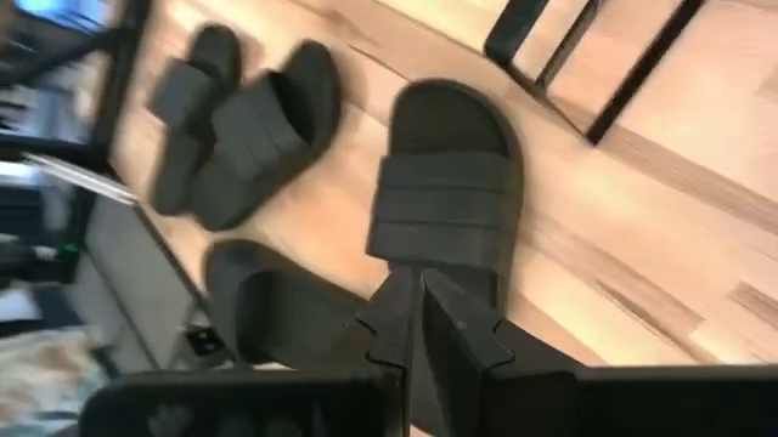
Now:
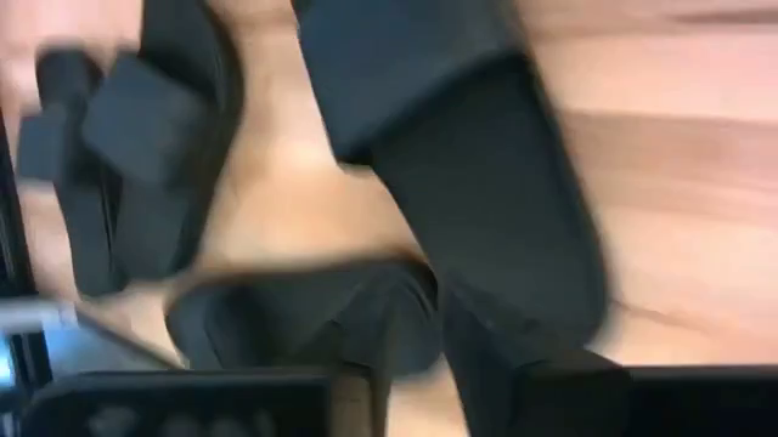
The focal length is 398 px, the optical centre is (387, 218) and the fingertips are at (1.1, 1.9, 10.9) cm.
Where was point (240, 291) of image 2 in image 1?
[267, 273]
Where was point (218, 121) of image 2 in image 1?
[305, 156]
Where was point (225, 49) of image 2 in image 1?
[334, 113]
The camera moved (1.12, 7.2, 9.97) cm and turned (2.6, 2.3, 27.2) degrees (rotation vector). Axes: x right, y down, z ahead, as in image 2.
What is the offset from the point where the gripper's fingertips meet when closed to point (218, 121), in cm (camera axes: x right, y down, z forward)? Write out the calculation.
Match in image 1: (305, 156)
Lens distortion: small
Corrected for the turn = (305, 156) rotated by (-2.6, -2.3, -27.2) degrees = (274, 221)
Disparity in y = 221 − 121 = 100 px
Pixels from centre = 221 − 218 = 3 px
Depth = (focal length × move down − pixels from centre × move ahead) ÷ disparity = (398 × 7.2 − 3 × 9.97) ÷ 100 = (2865.6 − 29.91) ÷ 100 = 2835.69 ÷ 100 = 28.4 cm
Right of the camera = (x − centre x) × depth ÷ focal length = (218 − 387) × 28.4 ÷ 398 = -12.1 cm
Down from the camera = (y − centre y) × depth ÷ focal length = (121 − 218) × 28.4 ÷ 398 = -6.9 cm
Offset = (right, down, depth) − fingertips = (-12.1, -6.9, 28.4) − (1.1, 1.9, 10.9) = (-13.2, -8.8, 17.5) cm
Between the fingers? no
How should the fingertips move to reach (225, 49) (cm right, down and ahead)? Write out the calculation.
Match in image 1: (334, 113)
Lens distortion: small
Corrected for the turn = (334, 113) rotated by (-2.6, -2.3, -27.2) degrees = (281, 170)
Disparity in y = 170 − 49 = 121 px
Pixels from centre = 170 − 218 = -48 px
Depth = (focal length × move down − pixels from centre × move ahead) ÷ disparity = (398 × 7.2 − (-48) × 9.97) ÷ 121 = (2865.6 − (-478.56)) ÷ 121 = 3344.16 ÷ 121 = 27.6 cm
Right of the camera ≈ -11.4 cm
Down from the camera ≈ -11.9 cm
Offset = (right, down, depth) − fingertips = (-11.4, -11.9, 27.6) − (1.1, 1.9, 10.9) = (-12.5, -13.8, 16.7) cm
Between the fingers? no
